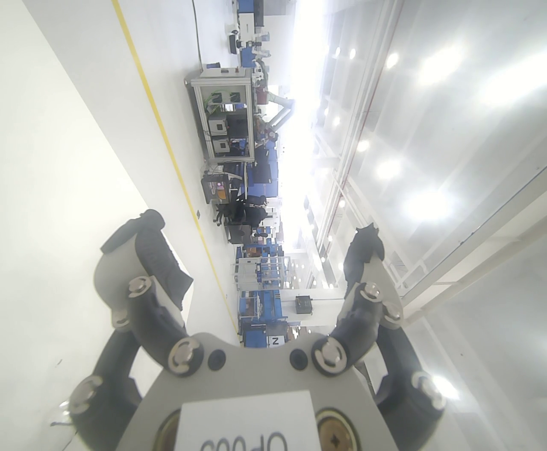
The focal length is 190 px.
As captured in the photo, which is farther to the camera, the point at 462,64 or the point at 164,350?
the point at 462,64

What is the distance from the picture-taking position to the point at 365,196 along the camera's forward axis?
16.919ft

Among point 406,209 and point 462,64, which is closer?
point 462,64

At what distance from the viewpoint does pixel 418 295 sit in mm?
4042

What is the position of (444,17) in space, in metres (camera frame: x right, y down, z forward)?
(2.722, -3.107, 2.858)

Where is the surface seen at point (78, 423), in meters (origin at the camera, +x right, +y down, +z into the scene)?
(-0.056, 0.060, 0.057)

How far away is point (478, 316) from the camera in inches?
131.52

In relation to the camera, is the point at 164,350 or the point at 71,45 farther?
the point at 71,45

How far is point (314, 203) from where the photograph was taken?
659.3cm

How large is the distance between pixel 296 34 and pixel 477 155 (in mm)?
5244

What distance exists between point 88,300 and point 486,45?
4516 millimetres

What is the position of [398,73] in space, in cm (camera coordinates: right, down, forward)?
(265.2, -294.6, 371.9)

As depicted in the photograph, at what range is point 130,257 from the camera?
85mm

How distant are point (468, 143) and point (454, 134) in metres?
0.262

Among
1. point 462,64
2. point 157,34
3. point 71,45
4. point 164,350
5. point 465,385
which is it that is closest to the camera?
point 164,350

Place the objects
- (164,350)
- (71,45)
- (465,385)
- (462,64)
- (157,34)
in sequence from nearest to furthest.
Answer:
1. (164,350)
2. (71,45)
3. (157,34)
4. (462,64)
5. (465,385)

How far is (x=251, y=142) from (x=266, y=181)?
3.486ft

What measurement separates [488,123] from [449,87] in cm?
86.2

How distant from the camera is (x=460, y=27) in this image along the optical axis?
2.667m

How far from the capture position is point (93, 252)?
0.384 metres

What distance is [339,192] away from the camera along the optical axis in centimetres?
597.9

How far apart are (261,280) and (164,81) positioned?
516.3cm

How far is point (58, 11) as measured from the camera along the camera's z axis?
102.2 cm
